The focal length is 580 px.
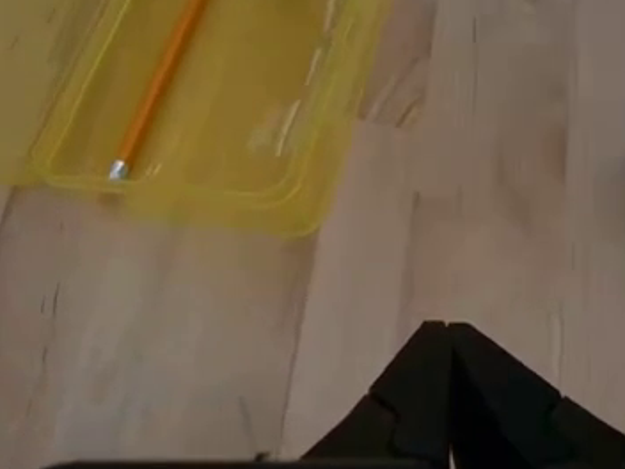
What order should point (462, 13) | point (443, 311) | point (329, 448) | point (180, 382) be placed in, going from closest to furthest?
point (329, 448) < point (180, 382) < point (443, 311) < point (462, 13)

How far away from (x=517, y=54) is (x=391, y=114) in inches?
3.93

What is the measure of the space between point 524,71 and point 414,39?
73mm

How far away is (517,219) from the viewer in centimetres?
31.4

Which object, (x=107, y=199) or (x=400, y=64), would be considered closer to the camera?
(x=107, y=199)

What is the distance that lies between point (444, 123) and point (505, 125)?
0.127ft

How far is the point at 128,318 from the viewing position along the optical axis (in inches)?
10.65

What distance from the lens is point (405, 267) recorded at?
29.6 cm

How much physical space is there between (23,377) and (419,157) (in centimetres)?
21.5

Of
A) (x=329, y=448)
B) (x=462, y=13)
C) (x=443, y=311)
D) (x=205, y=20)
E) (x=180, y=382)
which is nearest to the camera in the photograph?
(x=329, y=448)

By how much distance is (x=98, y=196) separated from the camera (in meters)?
0.286

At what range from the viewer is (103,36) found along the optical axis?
31.1 cm

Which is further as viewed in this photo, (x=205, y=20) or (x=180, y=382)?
(x=205, y=20)

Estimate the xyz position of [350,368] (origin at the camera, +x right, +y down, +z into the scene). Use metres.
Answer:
(0.019, 0.065, 0.277)

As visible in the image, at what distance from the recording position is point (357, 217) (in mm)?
300

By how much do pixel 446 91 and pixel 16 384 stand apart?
260 millimetres

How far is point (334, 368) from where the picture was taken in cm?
27.6

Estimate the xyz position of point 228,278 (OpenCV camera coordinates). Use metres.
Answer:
(-0.039, 0.021, 0.282)

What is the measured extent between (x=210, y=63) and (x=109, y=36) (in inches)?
1.97

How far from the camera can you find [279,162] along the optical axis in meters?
0.303

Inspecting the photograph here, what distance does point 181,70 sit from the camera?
0.311m

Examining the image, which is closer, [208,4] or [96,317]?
[96,317]

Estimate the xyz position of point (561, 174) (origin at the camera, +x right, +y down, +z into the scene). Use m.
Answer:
(0.149, -0.036, 0.328)
